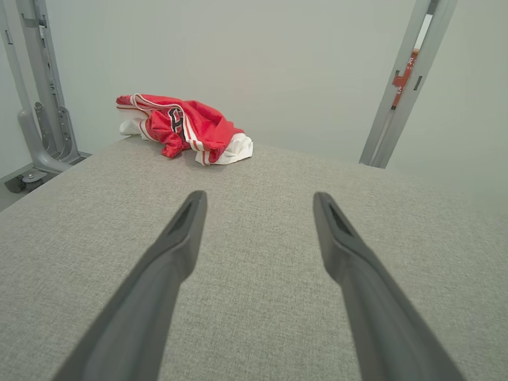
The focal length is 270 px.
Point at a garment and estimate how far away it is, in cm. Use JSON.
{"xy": [177, 122], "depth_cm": 40.1}
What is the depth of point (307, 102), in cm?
72.6
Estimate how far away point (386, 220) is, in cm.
31.7
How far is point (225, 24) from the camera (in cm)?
66.8
